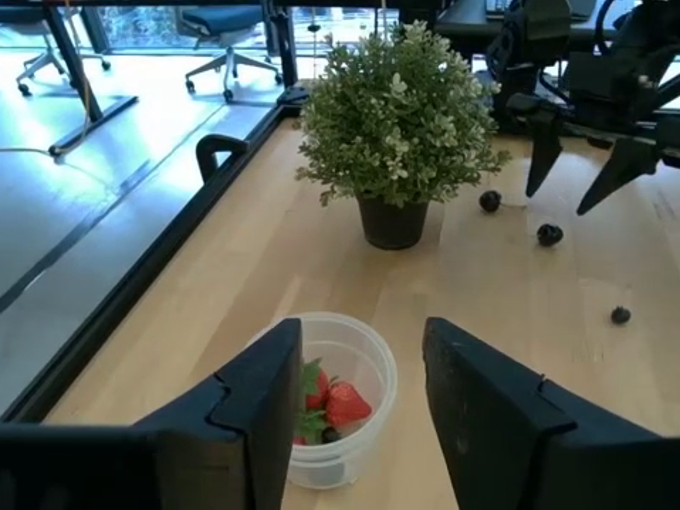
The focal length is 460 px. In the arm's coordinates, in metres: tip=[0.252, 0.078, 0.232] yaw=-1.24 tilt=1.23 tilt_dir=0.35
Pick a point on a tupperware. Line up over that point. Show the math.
Tupperware: at (342, 399)
Going straight down, the gripper lands: below the picture
Offset right in the picture ~ -0.012 m
Offset up in the picture ~ 0.120 m
Picture right, in the arm's axes = (cos(yaw), sin(yaw)) = (cos(-1.24), sin(-1.24)) = (0.325, -0.946)
Picture up, in the arm's axes = (-sin(yaw), cos(yaw)) = (0.946, 0.325)
Move = offset right * picture right + offset up * picture up = -0.012 * (0.325, -0.946) + 0.120 * (0.946, 0.325) = (0.110, 0.050) m
Goal = tip + move = (0.252, 0.078) + (0.110, 0.050) = (0.362, 0.128) m
Length of the move = sqrt(0.110**2 + 0.050**2) = 0.121 m
Lined up before the move (within 0.02 m)? 0.121 >= 0.02, so no
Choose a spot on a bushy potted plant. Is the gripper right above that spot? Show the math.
Bushy potted plant: at (398, 104)
Going straight down, the gripper lands: below the picture
Offset right in the picture ~ 0.046 m
Offset up in the picture ~ 0.299 m
Picture right, in the arm's axes = (cos(yaw), sin(yaw)) = (cos(-1.24), sin(-1.24)) = (0.325, -0.946)
Picture up, in the arm's axes = (-sin(yaw), cos(yaw)) = (0.946, 0.325)
Move = offset right * picture right + offset up * picture up = 0.046 * (0.325, -0.946) + 0.299 * (0.946, 0.325) = (0.298, 0.054) m
Goal = tip + move = (0.252, 0.078) + (0.298, 0.054) = (0.550, 0.132) m
Length of the move = sqrt(0.298**2 + 0.054**2) = 0.303 m
Lined up (within 0.02 m)? 0.303 >= 0.02, so no
